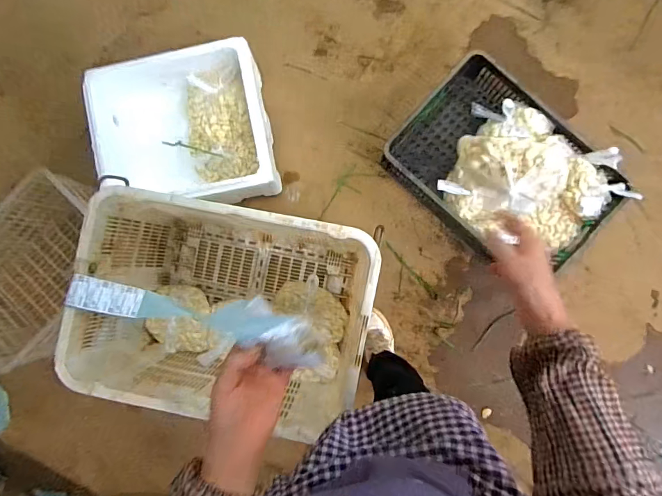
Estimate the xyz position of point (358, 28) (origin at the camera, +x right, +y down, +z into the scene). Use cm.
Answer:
(9.3, -74.3, 135.0)

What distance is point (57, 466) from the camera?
122.5 cm

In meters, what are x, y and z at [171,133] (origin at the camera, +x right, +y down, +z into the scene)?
(-0.601, -0.433, 1.500)

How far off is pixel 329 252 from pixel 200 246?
44.7cm

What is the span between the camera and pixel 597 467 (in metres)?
0.333

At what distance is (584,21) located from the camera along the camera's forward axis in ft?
4.203

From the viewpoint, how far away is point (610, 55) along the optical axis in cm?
128.2

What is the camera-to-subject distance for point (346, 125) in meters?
1.357

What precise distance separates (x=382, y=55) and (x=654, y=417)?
4.668 feet

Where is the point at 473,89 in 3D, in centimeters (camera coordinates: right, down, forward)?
(44.6, -49.8, 124.9)

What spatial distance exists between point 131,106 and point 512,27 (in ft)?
4.238

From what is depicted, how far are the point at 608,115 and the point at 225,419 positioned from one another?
1.509 m

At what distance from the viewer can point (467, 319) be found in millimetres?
1255

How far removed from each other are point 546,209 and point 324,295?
715mm

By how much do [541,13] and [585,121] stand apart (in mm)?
378

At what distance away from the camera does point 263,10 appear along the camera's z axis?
1376mm

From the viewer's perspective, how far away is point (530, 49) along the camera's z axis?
1.302m

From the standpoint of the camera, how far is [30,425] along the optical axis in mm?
1343

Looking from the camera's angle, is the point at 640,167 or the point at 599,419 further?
the point at 640,167

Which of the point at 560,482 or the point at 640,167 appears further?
the point at 640,167

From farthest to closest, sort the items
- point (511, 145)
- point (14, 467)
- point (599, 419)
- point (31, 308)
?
point (31, 308)
point (14, 467)
point (511, 145)
point (599, 419)

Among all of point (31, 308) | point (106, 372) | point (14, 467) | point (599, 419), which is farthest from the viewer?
point (31, 308)
